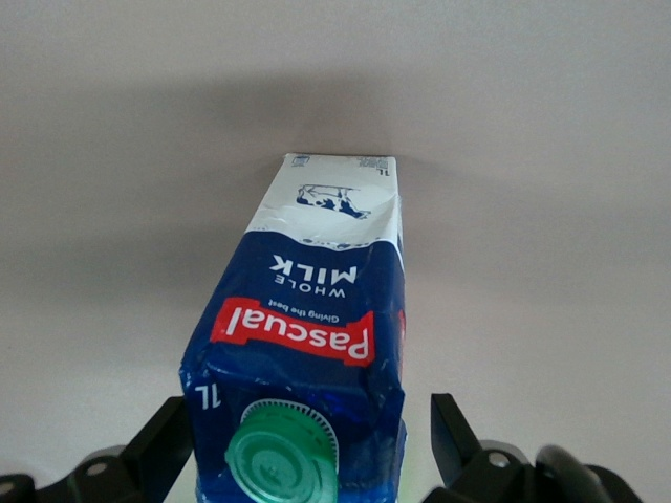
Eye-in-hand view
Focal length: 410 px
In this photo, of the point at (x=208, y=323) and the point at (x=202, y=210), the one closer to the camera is the point at (x=208, y=323).
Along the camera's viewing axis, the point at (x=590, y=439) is 40.9 centimeters out.
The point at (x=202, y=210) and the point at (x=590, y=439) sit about 43.5 centimeters from each other.
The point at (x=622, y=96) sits 24.9 centimeters from the camera.
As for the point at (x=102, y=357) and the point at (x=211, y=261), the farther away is the point at (x=102, y=357).
